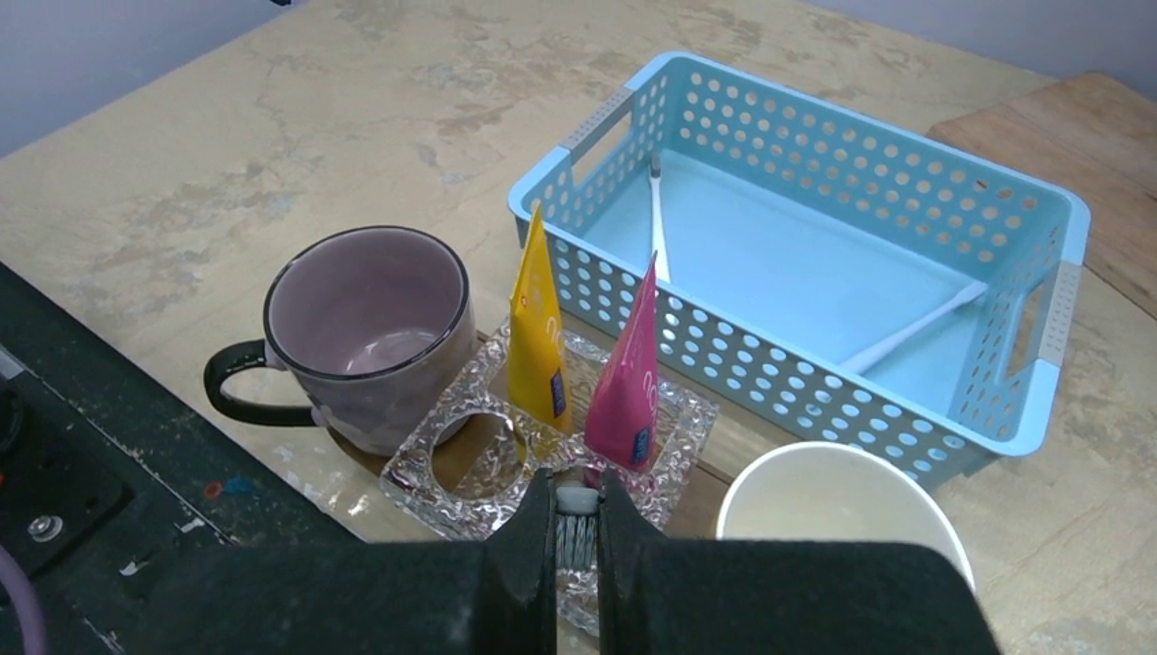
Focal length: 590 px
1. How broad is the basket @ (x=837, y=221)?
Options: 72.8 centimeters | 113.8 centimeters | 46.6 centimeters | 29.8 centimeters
29.8 centimeters
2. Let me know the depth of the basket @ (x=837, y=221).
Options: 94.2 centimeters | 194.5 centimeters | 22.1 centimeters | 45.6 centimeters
45.6 centimeters
